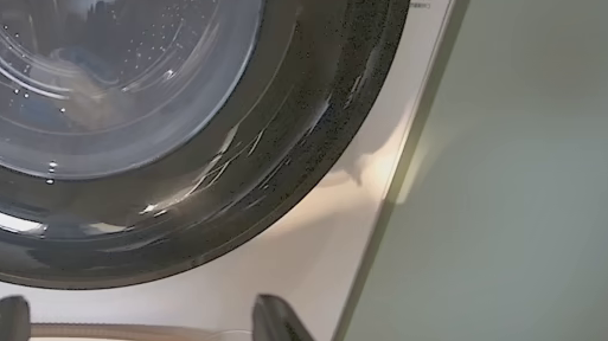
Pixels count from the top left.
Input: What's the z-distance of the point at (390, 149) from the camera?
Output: 55.0 cm
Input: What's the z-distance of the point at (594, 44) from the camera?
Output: 55.6 cm
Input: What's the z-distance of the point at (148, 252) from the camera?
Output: 48.7 cm
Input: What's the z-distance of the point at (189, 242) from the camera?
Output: 49.0 cm
